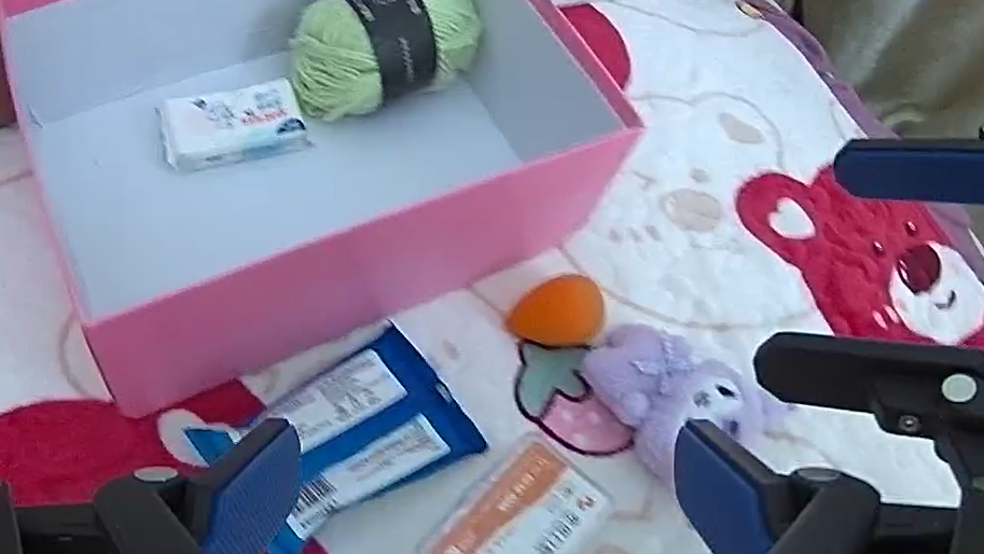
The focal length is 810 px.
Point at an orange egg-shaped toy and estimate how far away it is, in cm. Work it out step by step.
Location: (560, 308)
Endpoints: (508, 310), (605, 310)
Size in pixels = 605 - 508 = 97 px
Real size ≈ 5.3 cm
Distance = focal length × real size / size in pixels = 810 × 5.3 / 97 = 44.3 cm
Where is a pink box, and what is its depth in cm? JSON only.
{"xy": [352, 249], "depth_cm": 34.1}
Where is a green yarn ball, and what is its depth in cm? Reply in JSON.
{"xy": [384, 38], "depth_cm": 44.7}
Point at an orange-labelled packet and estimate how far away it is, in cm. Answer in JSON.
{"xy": [514, 540], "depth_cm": 35.1}
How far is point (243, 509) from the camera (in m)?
0.109
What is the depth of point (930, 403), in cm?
13.6
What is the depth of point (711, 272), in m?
0.498
